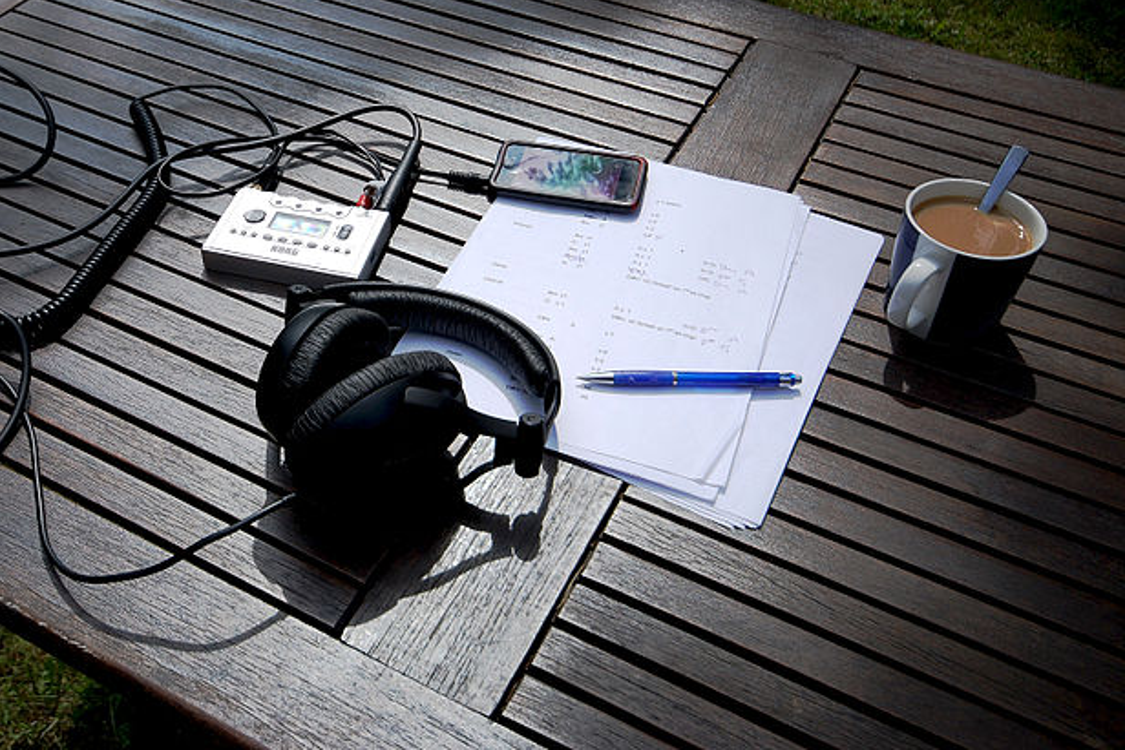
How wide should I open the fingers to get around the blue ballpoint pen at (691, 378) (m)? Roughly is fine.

about 0.01 m

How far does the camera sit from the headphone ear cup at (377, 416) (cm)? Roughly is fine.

about 93 cm

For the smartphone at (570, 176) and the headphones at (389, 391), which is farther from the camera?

the smartphone

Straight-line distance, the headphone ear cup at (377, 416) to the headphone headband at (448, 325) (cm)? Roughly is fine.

about 14 cm

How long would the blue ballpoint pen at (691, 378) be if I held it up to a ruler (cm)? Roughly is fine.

about 14 cm

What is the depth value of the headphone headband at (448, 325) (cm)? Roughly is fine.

about 106 cm

